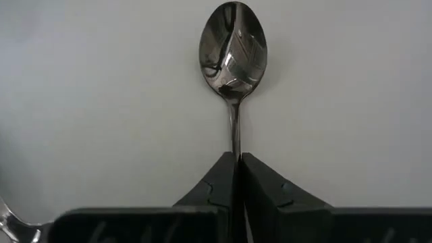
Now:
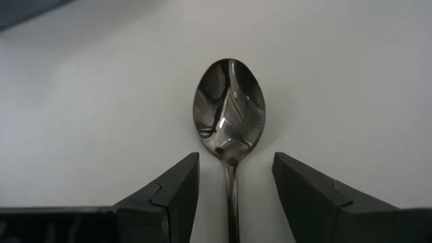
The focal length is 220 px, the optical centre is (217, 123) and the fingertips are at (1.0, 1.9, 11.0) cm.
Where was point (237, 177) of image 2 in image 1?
[240, 116]
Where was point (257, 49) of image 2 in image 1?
out of view
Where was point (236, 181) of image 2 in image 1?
[239, 119]
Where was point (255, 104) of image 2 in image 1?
[259, 43]
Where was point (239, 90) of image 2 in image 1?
[244, 29]
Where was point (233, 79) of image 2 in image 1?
[239, 18]
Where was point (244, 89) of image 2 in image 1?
[248, 28]
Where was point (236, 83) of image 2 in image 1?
[241, 22]
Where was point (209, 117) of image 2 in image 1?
[216, 52]
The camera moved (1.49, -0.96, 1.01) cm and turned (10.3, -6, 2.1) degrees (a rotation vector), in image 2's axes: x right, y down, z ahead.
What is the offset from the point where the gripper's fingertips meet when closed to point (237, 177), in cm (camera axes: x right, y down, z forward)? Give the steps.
Match in image 1: (240, 116)
Lens distortion: small
Corrected for the turn = (240, 116) rotated by (-10.3, 6, -2.1) degrees = (265, 155)
Parallax in x = 265 - 237 = 28 px
Pixels from centre = 265 - 217 = 48 px
Depth = (focal length * move right - pixels from centre * move ahead) / parallax = (220 * 1.49 - 48 * 1.01) / 28 = (327.8 - 48.48) / 28 = 279.32 / 28 = 10.0 cm
Right of the camera = (x - centre x) * depth / focal length = (237 - 217) * 10.0 / 220 = 0.9 cm
Down from the camera = (y - centre y) * depth / focal length = (177 - 123) * 10.0 / 220 = 2.5 cm
Offset = (right, down, depth) - fingertips = (0.9, 2.5, 10.0) - (1.0, 1.9, 11.0) = (-0.1, 0.6, -1.0) cm
Between the fingers? yes
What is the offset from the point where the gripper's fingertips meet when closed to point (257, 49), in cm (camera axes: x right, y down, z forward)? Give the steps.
Match in image 1: out of view, so can't triangulate
Depth by eye ~ 15.2 cm
Right of the camera = (x - centre x) * depth / focal length = (257 - 217) * 15.2 / 220 = 2.8 cm
Down from the camera = (y - centre y) * depth / focal length = (49 - 123) * 15.2 / 220 = -5.1 cm
Offset = (right, down, depth) - fingertips = (2.8, -5.1, 15.2) - (1.0, 1.9, 11.0) = (1.8, -7.0, 4.2) cm
Between the fingers? no
